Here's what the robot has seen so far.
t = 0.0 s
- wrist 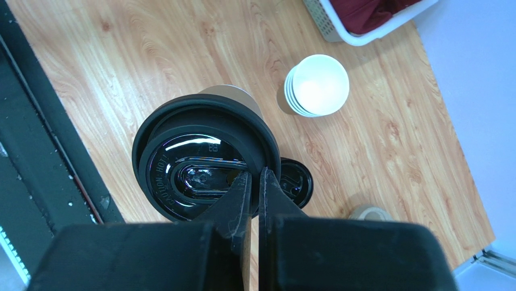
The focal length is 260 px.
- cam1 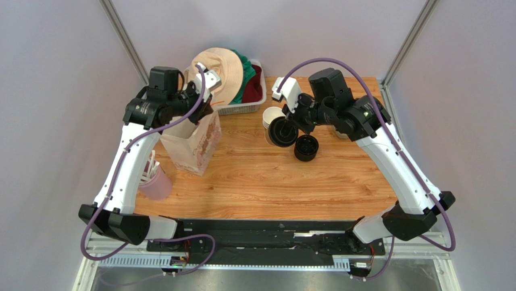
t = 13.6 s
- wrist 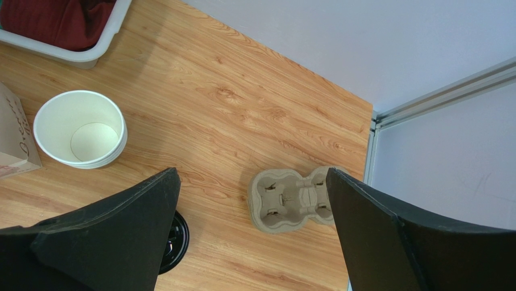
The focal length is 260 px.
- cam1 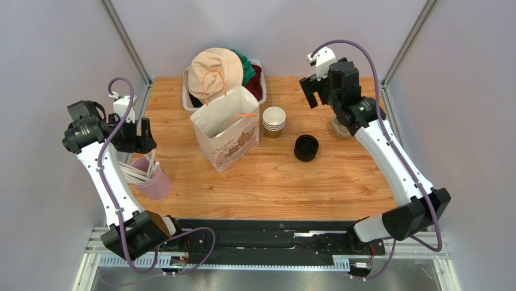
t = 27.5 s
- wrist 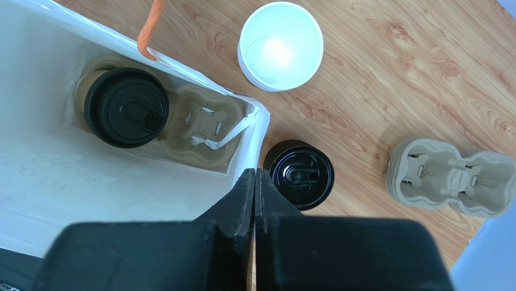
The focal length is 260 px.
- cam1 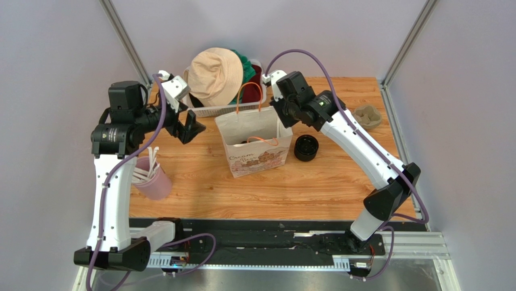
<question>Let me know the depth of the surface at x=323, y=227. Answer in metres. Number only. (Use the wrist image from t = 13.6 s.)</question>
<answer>0.530</answer>
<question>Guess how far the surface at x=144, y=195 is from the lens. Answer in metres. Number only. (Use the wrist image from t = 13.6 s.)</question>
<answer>0.103</answer>
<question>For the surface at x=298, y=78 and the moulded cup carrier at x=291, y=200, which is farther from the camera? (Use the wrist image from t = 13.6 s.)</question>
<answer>surface at x=298, y=78</answer>
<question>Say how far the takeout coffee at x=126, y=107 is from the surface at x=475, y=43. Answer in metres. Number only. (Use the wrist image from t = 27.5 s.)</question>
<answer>0.561</answer>
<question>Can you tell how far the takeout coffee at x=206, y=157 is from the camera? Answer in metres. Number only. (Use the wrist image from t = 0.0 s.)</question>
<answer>0.141</answer>
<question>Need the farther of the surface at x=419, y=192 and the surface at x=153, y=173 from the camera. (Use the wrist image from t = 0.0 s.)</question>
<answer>surface at x=419, y=192</answer>
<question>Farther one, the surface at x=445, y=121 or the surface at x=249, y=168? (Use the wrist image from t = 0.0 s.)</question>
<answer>surface at x=445, y=121</answer>
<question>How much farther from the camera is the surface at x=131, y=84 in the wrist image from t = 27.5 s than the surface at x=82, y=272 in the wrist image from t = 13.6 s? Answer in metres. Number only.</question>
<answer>0.201</answer>
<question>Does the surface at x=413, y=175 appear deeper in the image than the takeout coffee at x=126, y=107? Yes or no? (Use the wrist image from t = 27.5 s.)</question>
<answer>yes</answer>
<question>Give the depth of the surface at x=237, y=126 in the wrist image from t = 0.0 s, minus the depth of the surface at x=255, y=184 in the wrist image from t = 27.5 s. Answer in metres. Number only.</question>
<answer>0.022</answer>
